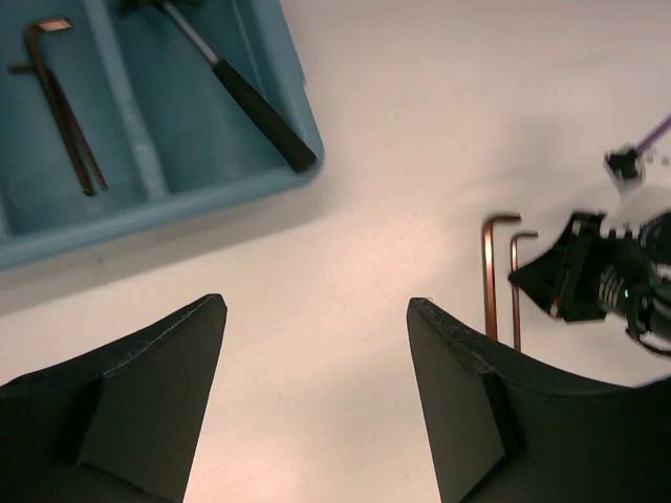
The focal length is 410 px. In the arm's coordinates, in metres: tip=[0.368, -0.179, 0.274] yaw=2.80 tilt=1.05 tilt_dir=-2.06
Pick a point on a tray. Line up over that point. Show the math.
Tray: pixel (210, 197)
Going straight down, the gripper lands at: (261, 314)
Error right in the image ≈ -0.048 m
Error up in the image ≈ 0.084 m
Image right, in the arm's axes = (cos(yaw), sin(yaw)) = (cos(2.80), sin(2.80)) = (-0.942, 0.335)
Image up, in the arm's axes = (-sin(yaw), cos(yaw)) = (-0.335, -0.942)
Move = error right × image right + error up × image up = -0.048 × (-0.942, 0.335) + 0.084 × (-0.335, -0.942) = (0.017, -0.095) m
Goal = tip + move = (0.368, -0.179) + (0.017, -0.095) = (0.385, -0.274) m
Distance to move = √(0.017² + (-0.095)²) = 0.097 m
Lined up before the move (within 0.02 m)? 0.097 ≥ 0.02, so no
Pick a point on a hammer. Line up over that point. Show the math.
Hammer: pixel (246, 100)
Going straight down, the gripper lands at: (261, 314)
Error right in the image ≈ -0.024 m
Error up in the image ≈ 0.161 m
Image right, in the arm's axes = (cos(yaw), sin(yaw)) = (cos(2.80), sin(2.80)) = (-0.942, 0.335)
Image up, in the arm's axes = (-sin(yaw), cos(yaw)) = (-0.335, -0.942)
Move = error right × image right + error up × image up = -0.024 × (-0.942, 0.335) + 0.161 × (-0.335, -0.942) = (-0.031, -0.160) m
Goal = tip + move = (0.368, -0.179) + (-0.031, -0.160) = (0.337, -0.339) m
Distance to move = √((-0.031)² + (-0.160)²) = 0.163 m
Lined up before the move (within 0.02 m)? 0.163 ≥ 0.02, so no
